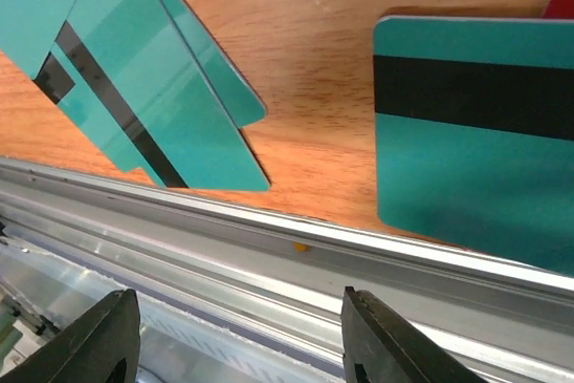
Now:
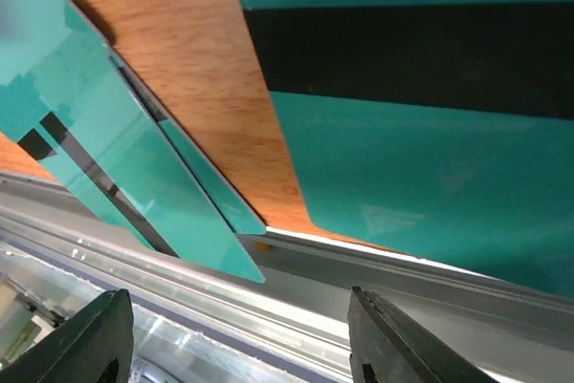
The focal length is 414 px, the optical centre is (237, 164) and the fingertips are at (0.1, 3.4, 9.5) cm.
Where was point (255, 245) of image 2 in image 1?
[292, 245]
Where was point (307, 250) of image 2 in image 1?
[345, 250]
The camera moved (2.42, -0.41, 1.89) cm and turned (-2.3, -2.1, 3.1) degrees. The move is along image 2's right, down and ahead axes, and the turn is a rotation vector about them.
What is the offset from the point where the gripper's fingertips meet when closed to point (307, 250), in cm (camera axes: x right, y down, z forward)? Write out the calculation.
Match in image 1: (345, 250)
Lens distortion: small
With the camera's turn undone = (345, 250) rotated by (2.3, 2.1, -3.1) degrees = (365, 227)
Disparity in x = 365 - 307 = 58 px
Pixels from centre = 365 - 237 = 128 px
Depth = (focal length · move right - pixels from centre · move ahead) / disparity = (414 · 2.42 - 128 · 1.89) / 58 = (1001.88 - 241.92) / 58 = 759.96 / 58 = 13.1 cm
Right of the camera = (x - centre x) · depth / focal length = (307 - 237) · 13.1 / 414 = 2.2 cm
Down from the camera = (y - centre y) · depth / focal length = (250 - 164) · 13.1 / 414 = 2.7 cm
Offset = (right, down, depth) - fingertips = (2.2, 2.7, 13.1) - (0.1, 3.4, 9.5) = (2.1, -0.7, 3.6) cm
Is that point where the fingertips would close? no
